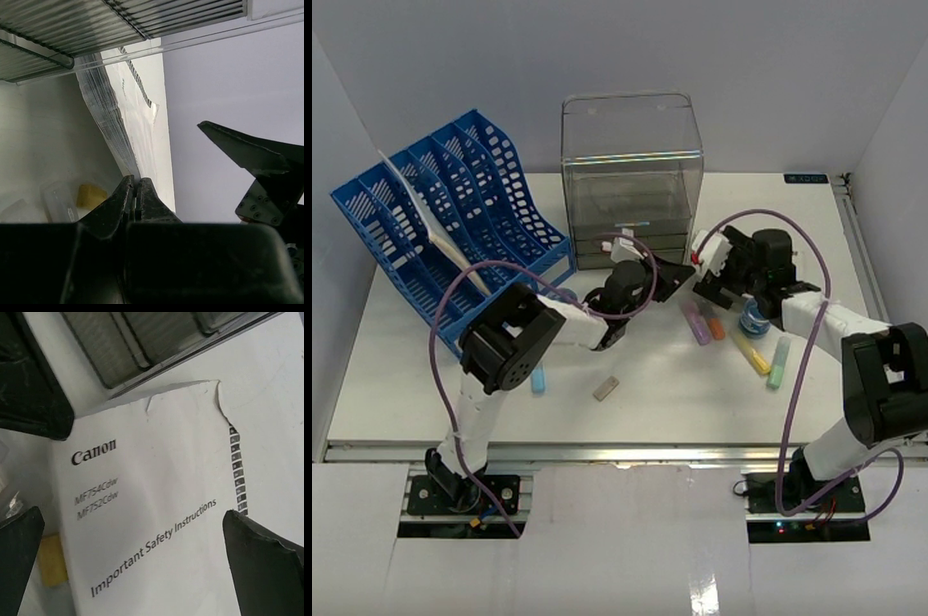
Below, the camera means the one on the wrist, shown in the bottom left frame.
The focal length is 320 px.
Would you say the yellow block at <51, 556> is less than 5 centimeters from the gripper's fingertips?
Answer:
no
